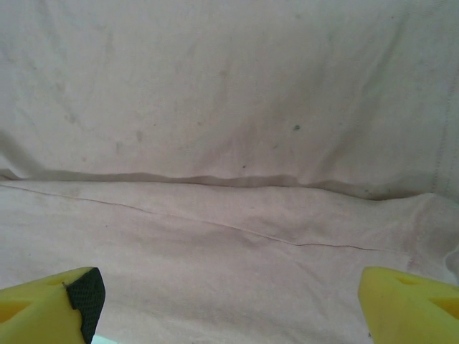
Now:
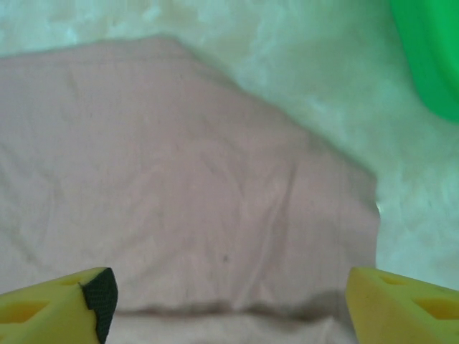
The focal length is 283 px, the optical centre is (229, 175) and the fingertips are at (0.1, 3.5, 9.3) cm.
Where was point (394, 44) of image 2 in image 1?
out of view
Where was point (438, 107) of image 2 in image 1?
out of view
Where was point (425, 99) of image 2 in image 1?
out of view
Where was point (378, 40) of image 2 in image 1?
out of view
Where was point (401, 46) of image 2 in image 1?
out of view
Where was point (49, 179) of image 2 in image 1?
[101, 33]
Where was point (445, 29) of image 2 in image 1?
out of view
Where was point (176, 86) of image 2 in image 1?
out of view
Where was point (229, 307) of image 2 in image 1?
[295, 180]
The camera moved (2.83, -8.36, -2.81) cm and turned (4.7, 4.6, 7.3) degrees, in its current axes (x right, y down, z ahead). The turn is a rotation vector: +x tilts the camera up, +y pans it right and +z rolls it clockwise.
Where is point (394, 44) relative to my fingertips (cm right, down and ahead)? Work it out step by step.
In image 1: out of view, so can't triangulate
Depth by eye ~ 20.1 cm
Right of the camera ~ 11.9 cm
Down from the camera ~ -9.4 cm
From the fingertips = (right, down, depth) - fingertips = (11.9, -9.4, 20.1) - (0.1, 3.5, 9.3) = (11.8, -12.9, 10.8) cm
Is that point where the fingertips would close? no
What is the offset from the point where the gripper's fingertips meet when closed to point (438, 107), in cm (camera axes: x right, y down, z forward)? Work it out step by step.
In image 1: out of view, so can't triangulate
Depth by eye ~ 17.7 cm
Right of the camera ~ 13.3 cm
Down from the camera ~ -4.3 cm
From the fingertips = (right, down, depth) - fingertips = (13.3, -4.3, 17.7) - (0.1, 3.5, 9.3) = (13.2, -7.8, 8.4) cm
Is that point where the fingertips would close? no
